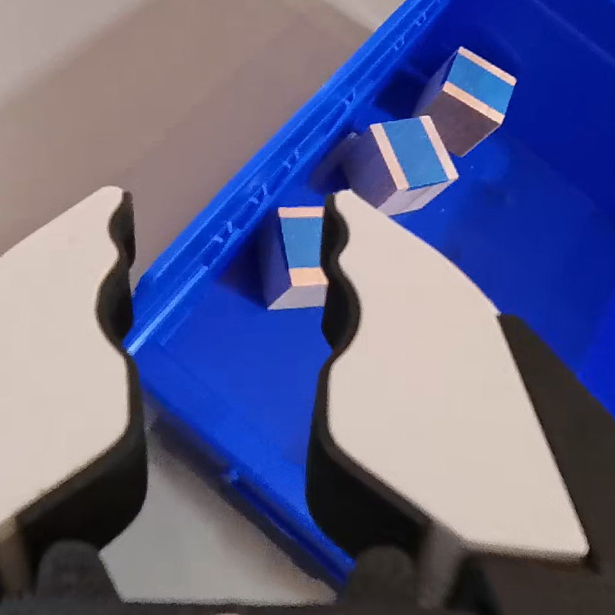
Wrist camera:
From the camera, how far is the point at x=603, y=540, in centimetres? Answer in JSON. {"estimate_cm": 7.2}
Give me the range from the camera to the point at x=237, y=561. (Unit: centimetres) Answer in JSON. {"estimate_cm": 27.3}
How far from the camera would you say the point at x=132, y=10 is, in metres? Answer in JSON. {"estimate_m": 0.329}
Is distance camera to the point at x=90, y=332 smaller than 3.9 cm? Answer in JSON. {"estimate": false}
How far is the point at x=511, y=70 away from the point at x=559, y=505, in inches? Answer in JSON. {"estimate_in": 13.8}
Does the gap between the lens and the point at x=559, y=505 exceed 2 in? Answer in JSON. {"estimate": true}
